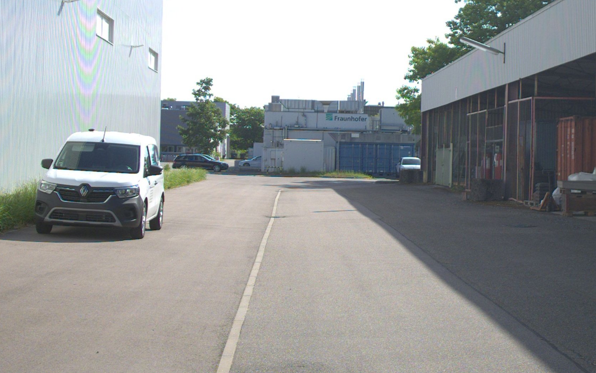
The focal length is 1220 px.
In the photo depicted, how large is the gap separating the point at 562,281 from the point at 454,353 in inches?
216

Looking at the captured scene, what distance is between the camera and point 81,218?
19905mm

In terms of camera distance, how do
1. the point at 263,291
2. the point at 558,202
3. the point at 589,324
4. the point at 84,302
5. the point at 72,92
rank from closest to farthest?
the point at 589,324 → the point at 84,302 → the point at 263,291 → the point at 558,202 → the point at 72,92

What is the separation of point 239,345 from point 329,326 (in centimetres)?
123

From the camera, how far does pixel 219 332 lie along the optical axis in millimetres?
10746

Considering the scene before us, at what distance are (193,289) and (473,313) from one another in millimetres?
3543

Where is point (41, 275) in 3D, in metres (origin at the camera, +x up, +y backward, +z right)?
(-1.04, -14.47, -3.04)

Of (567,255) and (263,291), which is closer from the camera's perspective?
(263,291)

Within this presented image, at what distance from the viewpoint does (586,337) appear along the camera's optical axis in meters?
10.2

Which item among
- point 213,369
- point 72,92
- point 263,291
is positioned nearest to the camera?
point 213,369

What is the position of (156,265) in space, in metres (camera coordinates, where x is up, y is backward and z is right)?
(-1.05, -16.27, -1.89)

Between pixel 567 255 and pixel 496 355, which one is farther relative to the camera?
pixel 567 255

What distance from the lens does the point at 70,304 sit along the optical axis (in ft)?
39.7

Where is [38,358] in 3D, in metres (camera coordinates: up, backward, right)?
(-1.27, -9.10, -1.93)

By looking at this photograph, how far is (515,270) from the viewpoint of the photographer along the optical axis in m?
16.2

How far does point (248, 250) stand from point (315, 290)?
5435 mm

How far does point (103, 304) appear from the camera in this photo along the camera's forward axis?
39.9 feet

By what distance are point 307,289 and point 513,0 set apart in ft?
195

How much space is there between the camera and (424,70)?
73646mm

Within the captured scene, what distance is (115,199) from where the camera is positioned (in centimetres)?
2009

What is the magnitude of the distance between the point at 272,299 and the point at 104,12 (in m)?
32.1

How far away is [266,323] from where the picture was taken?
37.7 feet

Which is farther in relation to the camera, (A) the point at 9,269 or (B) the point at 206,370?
(A) the point at 9,269
